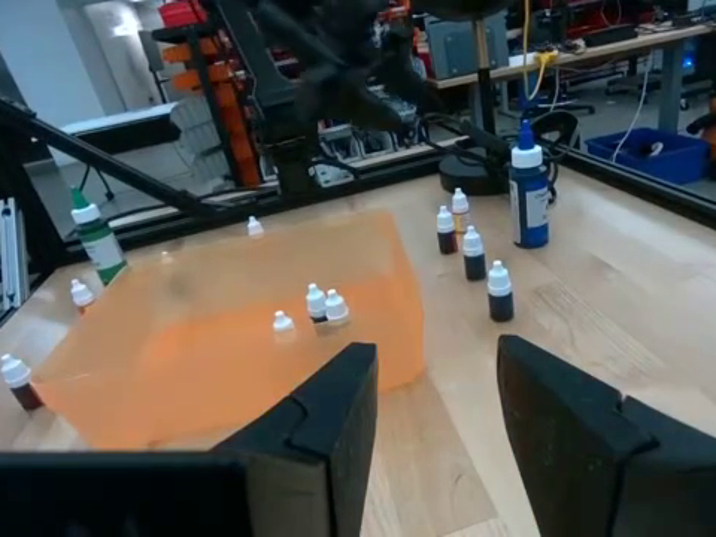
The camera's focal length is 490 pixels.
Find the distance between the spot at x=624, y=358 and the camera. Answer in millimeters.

301 mm.

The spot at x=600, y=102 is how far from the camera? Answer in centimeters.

364.0 cm.

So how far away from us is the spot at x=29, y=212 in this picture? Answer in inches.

26.5 in.

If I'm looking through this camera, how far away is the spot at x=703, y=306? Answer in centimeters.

32.7 cm.

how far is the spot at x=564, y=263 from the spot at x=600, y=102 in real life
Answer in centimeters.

386.4 cm.

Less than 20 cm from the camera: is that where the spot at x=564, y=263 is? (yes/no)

No.

